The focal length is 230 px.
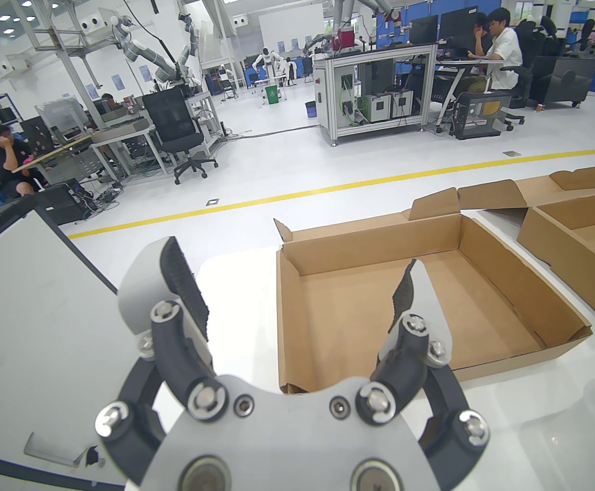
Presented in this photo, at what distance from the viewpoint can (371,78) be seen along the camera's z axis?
288.3 cm

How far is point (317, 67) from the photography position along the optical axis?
2778 millimetres

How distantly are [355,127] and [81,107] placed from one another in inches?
160.99

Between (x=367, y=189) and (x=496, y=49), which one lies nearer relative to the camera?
(x=367, y=189)

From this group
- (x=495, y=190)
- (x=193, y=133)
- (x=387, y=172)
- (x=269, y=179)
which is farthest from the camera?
(x=193, y=133)

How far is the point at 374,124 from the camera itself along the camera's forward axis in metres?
2.914

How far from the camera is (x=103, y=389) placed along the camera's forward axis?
0.422 m

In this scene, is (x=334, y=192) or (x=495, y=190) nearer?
(x=495, y=190)

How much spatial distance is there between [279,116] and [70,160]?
3.587 meters

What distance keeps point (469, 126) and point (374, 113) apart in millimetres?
1091

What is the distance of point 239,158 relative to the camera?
129.24 inches

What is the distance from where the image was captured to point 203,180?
2861 mm

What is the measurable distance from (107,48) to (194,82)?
5.410 ft

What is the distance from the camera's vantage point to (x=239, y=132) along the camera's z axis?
14.248ft

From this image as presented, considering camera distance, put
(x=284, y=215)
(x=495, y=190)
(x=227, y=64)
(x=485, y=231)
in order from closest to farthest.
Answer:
(x=485, y=231), (x=495, y=190), (x=284, y=215), (x=227, y=64)

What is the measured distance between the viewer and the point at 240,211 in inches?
83.38

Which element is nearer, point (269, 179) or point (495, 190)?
point (495, 190)

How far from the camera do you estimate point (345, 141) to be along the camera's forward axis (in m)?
3.017

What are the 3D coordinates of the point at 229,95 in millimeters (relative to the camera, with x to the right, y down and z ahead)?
(-1930, -4264, 6288)

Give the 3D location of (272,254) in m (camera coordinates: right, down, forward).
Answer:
(-0.053, 0.020, 0.481)

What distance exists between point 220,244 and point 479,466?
178.7cm

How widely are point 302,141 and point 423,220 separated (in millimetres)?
3335

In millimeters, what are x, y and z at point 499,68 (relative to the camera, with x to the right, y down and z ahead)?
(2336, -2053, 2428)
